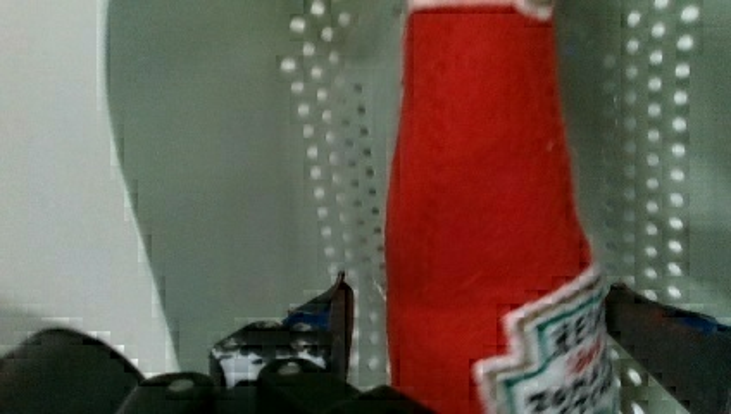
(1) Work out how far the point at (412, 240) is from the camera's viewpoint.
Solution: 13.9 cm.
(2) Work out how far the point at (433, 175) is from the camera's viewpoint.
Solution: 13.4 cm.
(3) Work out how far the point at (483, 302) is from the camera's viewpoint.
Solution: 13.8 cm.
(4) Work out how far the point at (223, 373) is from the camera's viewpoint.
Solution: 10.8 cm.
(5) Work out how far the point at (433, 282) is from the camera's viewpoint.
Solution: 14.0 cm.
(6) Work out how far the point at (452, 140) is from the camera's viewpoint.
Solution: 13.1 cm.
